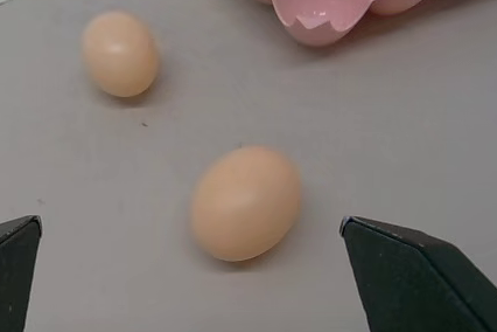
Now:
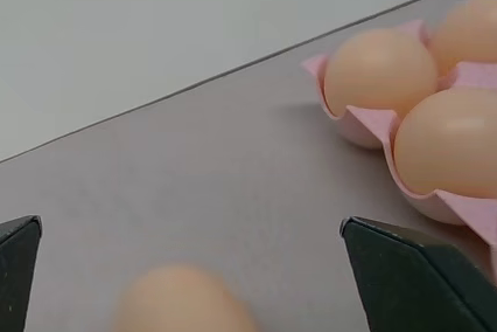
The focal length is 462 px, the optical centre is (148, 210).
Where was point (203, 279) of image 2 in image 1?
[125, 17]
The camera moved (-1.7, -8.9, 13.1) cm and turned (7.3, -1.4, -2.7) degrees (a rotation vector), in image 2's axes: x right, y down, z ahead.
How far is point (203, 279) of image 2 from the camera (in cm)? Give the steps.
Match in image 1: (125, 17)
Lens distortion: small
Corrected for the turn = (125, 17) rotated by (-7.3, 1.4, 2.7) degrees = (144, 83)
Shift in y = 83 - 279 = -196 px
Pixels from centre = 83 - 210 = -127 px
Depth = (focal length * move down - pixels from centre * move ahead) / shift = (462 * (-8.9) - (-127) * 13.1) / (-196) = (-4111.8 - (-1663.7)) / (-196) = -2448.1 / (-196) = 12.5 cm
